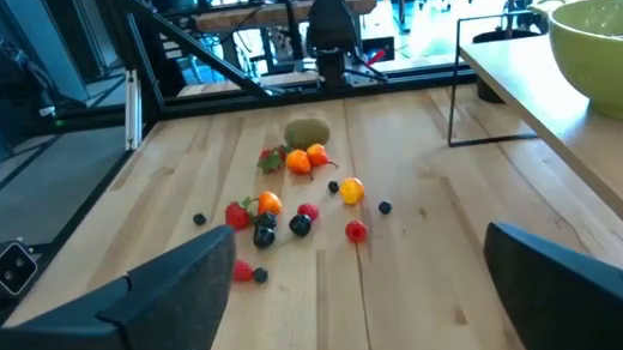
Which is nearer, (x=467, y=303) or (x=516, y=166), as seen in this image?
(x=467, y=303)

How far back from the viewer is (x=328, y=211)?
0.478 m

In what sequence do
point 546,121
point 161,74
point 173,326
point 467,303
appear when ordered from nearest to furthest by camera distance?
1. point 173,326
2. point 546,121
3. point 467,303
4. point 161,74

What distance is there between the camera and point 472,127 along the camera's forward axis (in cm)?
59.8

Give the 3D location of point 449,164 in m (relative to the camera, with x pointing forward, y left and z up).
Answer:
(0.522, -0.189, 0.014)

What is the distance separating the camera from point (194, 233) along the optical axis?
1.576ft

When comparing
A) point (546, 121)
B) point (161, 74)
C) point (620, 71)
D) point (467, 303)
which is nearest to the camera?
point (620, 71)

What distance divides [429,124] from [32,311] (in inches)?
22.55

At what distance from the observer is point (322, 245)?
0.430 meters

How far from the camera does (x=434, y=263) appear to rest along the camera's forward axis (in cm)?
38.4

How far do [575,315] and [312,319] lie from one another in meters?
0.303

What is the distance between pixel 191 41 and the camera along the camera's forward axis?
719 millimetres

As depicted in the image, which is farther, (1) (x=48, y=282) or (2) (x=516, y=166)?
(2) (x=516, y=166)

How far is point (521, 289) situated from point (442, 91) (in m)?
0.696

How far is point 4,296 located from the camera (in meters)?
0.414

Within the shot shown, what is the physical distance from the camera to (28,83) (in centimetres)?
79.6

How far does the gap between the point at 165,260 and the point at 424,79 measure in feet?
2.431

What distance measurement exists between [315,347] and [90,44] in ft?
12.818

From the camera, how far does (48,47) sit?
10.681 feet

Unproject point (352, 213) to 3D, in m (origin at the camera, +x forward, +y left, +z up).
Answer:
(0.466, -0.050, -0.047)

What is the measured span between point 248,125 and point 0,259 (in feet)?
1.349

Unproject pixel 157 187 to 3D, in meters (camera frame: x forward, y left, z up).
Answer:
(0.583, 0.224, -0.019)

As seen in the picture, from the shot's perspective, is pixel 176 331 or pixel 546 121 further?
pixel 546 121
